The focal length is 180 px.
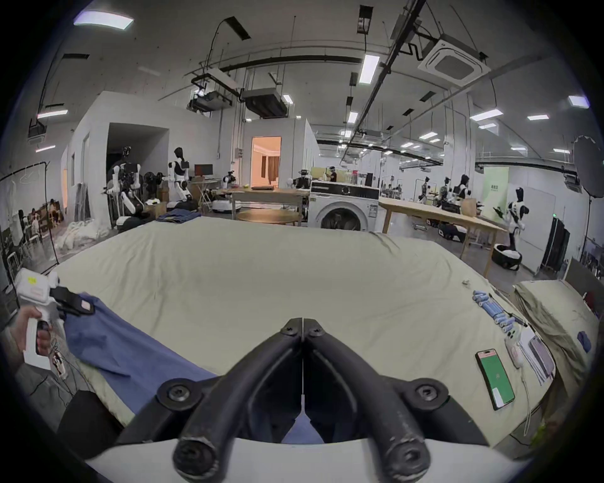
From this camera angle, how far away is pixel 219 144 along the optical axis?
5.199 metres

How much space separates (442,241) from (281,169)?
17.831ft

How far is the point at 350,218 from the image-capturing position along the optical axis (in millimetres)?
1493

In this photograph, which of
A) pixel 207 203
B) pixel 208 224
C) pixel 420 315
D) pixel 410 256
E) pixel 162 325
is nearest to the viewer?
pixel 162 325

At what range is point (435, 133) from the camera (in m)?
4.672

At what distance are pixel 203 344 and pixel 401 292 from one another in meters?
0.532

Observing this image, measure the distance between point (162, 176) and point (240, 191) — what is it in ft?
9.716

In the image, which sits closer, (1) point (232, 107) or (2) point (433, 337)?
(2) point (433, 337)

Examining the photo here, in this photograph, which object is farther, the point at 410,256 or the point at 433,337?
the point at 410,256

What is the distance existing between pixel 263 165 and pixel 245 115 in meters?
2.130

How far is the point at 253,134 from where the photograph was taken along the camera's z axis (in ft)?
18.611

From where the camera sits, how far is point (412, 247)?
0.858m

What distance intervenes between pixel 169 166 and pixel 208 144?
2816mm

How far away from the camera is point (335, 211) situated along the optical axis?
147.9 centimetres

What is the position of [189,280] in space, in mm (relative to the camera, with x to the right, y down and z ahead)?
(-332, 114, 451)

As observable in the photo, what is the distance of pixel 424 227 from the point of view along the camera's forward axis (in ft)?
12.943

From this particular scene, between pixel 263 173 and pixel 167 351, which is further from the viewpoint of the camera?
pixel 263 173

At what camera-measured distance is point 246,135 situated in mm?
5689

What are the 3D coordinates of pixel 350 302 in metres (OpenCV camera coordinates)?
(0.124, 0.157, 0.431)

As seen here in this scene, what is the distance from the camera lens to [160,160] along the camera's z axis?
3594mm

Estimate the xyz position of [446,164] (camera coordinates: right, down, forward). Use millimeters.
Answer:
(5062, -2714, 4524)

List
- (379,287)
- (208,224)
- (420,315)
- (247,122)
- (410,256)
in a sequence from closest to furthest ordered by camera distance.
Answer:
1. (420,315)
2. (379,287)
3. (410,256)
4. (208,224)
5. (247,122)

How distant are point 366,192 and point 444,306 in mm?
1142
